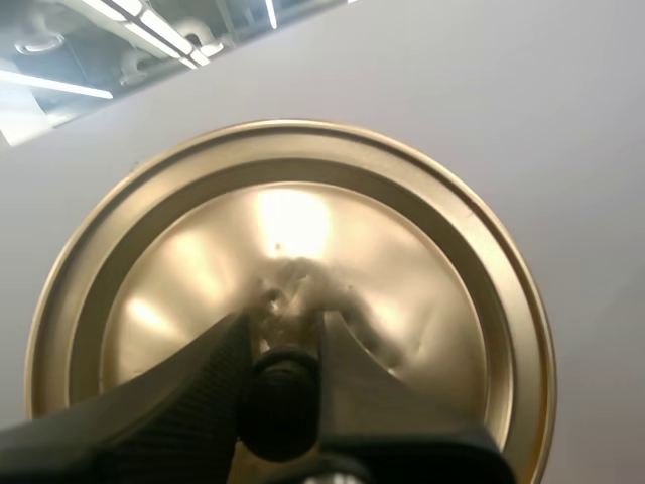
The spot at pixel <558, 56> sits 17 in from the camera.
The range from the camera to the spot at pixel <384, 77> is 16 in.
The spot at pixel <57, 166> sits 16 in from the camera.
